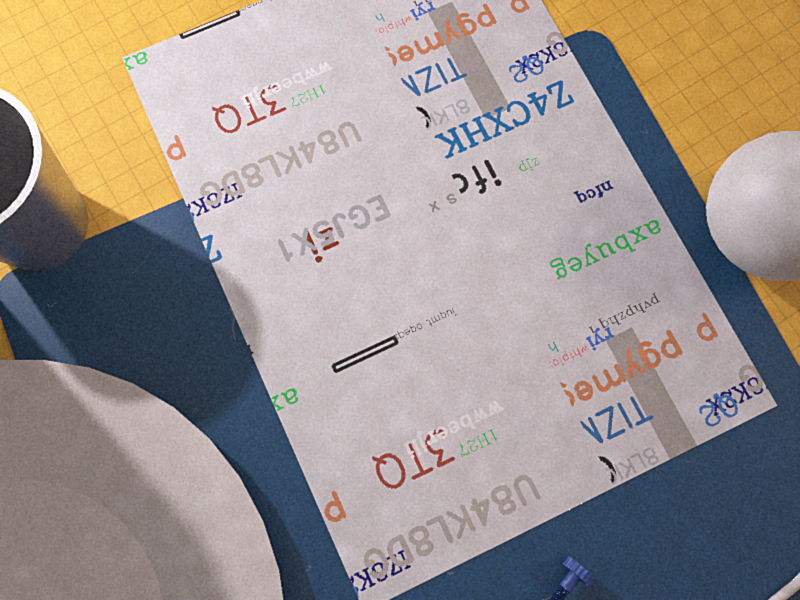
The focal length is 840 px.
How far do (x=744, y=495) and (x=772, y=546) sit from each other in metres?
0.024

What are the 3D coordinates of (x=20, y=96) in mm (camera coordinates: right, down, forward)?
(-193, -104, 426)

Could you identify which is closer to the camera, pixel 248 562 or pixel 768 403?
pixel 248 562

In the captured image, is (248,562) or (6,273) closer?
(248,562)

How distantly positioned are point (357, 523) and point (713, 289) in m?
0.200

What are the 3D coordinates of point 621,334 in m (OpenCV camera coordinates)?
(0.104, 0.016, 0.395)

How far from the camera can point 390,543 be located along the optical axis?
1.222 ft

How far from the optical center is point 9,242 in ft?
1.140

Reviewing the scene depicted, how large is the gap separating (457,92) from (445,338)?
127 millimetres

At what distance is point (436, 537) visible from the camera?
37.3 centimetres

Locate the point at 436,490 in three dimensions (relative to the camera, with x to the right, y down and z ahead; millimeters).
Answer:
(16, 86, 378)

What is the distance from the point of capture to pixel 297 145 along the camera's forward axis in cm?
41.9

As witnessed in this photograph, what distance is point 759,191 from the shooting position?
0.350m

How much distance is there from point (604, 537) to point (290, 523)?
0.140m

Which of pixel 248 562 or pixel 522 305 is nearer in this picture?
pixel 248 562

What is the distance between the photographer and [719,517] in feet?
1.231

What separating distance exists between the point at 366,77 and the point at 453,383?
0.533ft

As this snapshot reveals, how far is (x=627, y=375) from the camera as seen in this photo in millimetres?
390

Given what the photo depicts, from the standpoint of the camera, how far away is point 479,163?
416 millimetres

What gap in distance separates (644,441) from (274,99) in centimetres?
24.5

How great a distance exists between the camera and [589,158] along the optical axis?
41.7 centimetres
